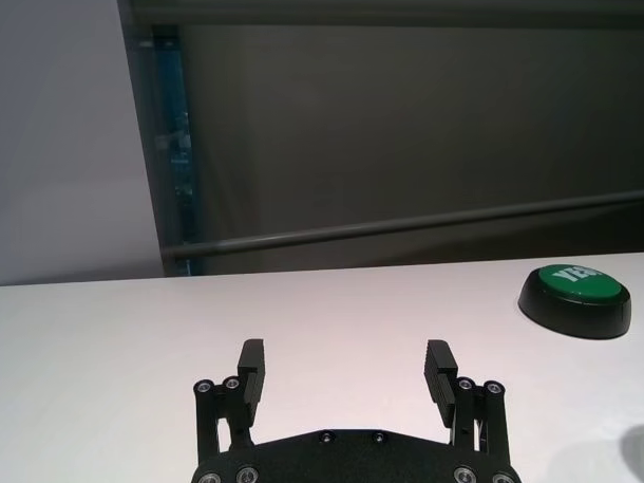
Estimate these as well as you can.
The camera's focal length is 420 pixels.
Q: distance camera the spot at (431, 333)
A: 13.9 inches
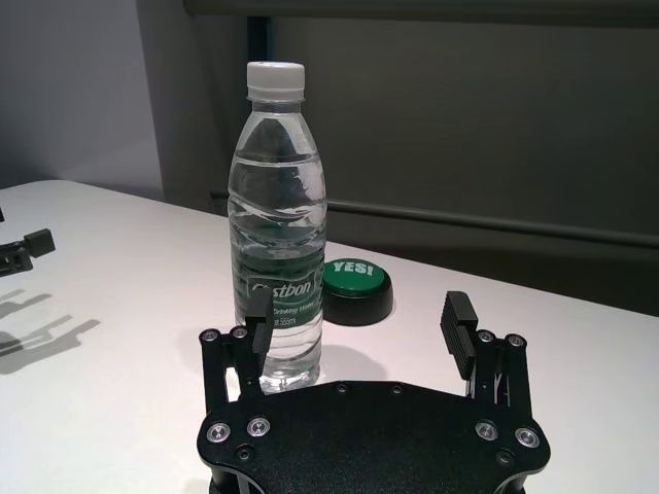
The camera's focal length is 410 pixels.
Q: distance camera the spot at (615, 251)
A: 35.3 inches
